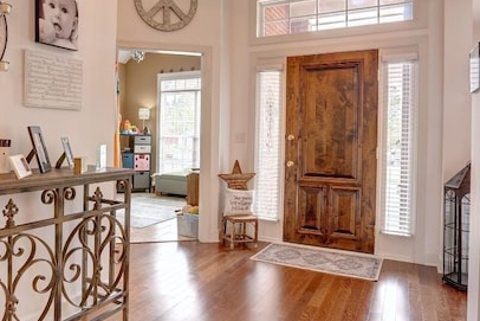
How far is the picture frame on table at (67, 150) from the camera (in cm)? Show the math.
Opposite edges: (66, 136), (60, 168)
True size ≈ 20.3 cm
Size in the image = √((66 − 60)² + (168 − 136)²) = 33 px
Focal length ≈ 400 px
Depth = focal length × true size / size in the image = 400 × 20.3 / 33 = 246.1 cm
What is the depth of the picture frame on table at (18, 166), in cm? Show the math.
Opposite edges: (15, 154), (24, 178)
True size ≈ 12.7 cm
Size in the image = √((24 − 15)² + (178 − 154)²) = 26 px
Depth = focal length × true size / size in the image = 400 × 12.7 / 26 = 195.4 cm
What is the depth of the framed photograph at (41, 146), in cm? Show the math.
Opposite edges: (32, 125), (46, 172)
True size ≈ 28.1 cm
Size in the image = √((46 − 32)² + (172 − 125)²) = 49 px
Depth = focal length × true size / size in the image = 400 × 28.1 / 49 = 229.4 cm
